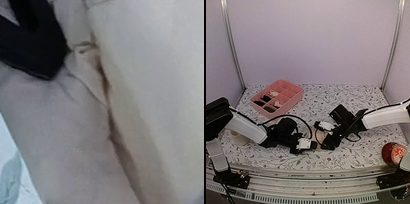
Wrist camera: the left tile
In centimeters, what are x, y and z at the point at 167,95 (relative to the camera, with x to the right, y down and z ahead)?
(2.0, -0.2, 10.4)

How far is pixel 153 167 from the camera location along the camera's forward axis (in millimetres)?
109

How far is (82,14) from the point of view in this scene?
0.116 m

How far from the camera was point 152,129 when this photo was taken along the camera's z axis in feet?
0.351

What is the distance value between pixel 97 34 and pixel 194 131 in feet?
0.144

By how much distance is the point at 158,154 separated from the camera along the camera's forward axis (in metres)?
0.107

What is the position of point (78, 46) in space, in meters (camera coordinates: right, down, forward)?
(-0.008, -0.019, 0.116)

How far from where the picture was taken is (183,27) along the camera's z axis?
101mm

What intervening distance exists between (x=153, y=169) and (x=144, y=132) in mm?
12

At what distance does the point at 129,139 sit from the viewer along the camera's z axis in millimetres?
112

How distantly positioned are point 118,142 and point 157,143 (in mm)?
14

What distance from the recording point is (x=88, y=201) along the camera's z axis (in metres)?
0.104

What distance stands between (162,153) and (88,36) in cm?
4.6

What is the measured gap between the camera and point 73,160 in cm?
10.8

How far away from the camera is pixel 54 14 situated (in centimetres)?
11.5

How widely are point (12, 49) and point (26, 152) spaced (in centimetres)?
3.4

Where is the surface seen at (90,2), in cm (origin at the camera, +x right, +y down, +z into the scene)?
(-0.4, -3.4, 11.6)
